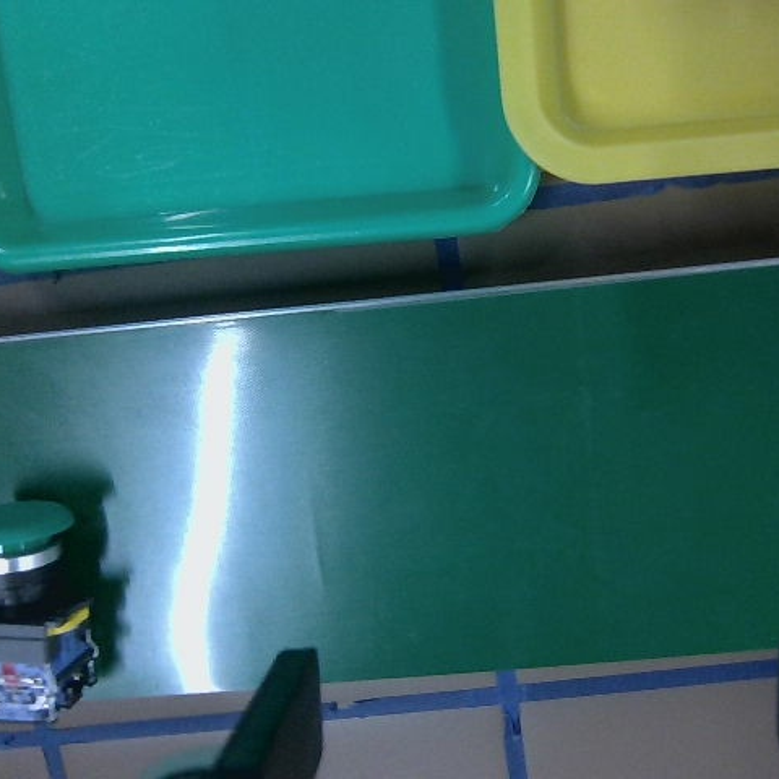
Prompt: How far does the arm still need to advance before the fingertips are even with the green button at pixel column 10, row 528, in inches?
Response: 4.5

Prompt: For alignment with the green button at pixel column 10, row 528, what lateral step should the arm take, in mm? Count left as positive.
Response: 188

